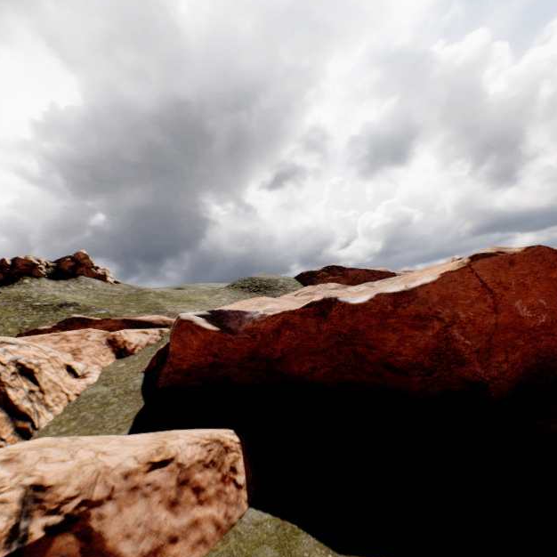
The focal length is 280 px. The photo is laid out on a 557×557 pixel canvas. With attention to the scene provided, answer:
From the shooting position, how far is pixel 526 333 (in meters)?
16.1

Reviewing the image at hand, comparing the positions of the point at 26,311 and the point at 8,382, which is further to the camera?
the point at 26,311

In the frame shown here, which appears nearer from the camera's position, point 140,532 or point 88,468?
point 140,532

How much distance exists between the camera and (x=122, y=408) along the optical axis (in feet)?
62.6

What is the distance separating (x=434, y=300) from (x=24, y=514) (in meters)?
18.3

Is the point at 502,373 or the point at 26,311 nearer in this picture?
the point at 502,373

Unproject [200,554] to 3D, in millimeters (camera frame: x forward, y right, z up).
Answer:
(9509, -2577, -9193)

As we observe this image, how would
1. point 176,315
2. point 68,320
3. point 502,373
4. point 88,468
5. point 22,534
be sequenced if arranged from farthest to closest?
point 176,315 > point 68,320 > point 502,373 > point 88,468 > point 22,534

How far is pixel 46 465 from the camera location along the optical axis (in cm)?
1021

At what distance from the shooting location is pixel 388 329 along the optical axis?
1622 centimetres

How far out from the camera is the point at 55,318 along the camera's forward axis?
42.4m

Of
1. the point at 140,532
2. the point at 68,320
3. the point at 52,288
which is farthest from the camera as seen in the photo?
the point at 52,288

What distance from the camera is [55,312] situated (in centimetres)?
4445

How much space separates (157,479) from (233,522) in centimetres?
326

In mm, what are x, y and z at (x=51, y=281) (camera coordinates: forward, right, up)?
(59618, -47286, -778)

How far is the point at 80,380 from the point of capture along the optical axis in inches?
896

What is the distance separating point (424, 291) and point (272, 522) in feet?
41.0

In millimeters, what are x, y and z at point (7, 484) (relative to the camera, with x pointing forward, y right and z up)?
(9260, -8720, -6655)

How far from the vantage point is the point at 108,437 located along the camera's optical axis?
14004 mm

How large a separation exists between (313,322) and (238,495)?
9.66 m

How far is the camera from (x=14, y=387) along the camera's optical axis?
56.7ft

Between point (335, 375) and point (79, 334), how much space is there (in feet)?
83.6

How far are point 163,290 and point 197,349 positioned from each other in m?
51.1
